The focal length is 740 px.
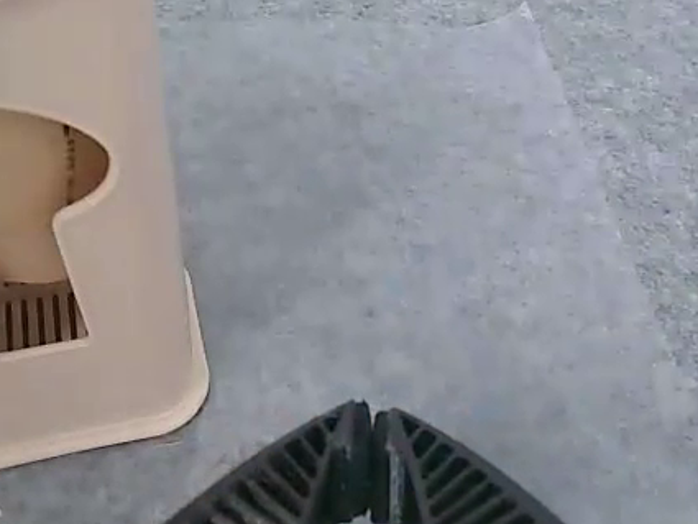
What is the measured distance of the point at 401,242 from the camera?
0.295 metres

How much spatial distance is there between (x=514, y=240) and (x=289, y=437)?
20.3 centimetres

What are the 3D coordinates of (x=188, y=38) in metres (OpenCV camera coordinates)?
(-0.072, -0.102, 0.353)

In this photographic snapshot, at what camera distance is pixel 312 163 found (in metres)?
0.315

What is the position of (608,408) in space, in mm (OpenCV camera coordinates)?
(93, 53, 258)

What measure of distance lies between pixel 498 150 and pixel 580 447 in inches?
5.62

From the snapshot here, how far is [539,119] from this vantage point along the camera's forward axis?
1.138ft

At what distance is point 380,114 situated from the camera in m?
0.337

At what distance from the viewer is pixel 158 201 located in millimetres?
161

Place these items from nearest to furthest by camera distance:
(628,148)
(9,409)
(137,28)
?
(137,28) → (9,409) → (628,148)

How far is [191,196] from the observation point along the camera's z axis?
0.297m

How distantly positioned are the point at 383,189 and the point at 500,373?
94mm

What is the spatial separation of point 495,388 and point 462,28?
8.15 inches

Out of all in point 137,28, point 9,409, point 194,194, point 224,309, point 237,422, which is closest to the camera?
point 137,28

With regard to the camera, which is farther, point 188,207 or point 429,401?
point 188,207

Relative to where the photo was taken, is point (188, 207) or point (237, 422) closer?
point (237, 422)

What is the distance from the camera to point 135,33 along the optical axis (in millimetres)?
125

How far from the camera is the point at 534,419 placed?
0.252m

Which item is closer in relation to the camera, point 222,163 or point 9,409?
point 9,409

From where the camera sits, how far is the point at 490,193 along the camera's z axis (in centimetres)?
31.5

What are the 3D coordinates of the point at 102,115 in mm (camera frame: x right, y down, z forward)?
(-41, -25, 133)

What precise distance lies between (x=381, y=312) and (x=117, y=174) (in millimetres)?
143

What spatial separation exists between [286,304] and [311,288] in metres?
0.012
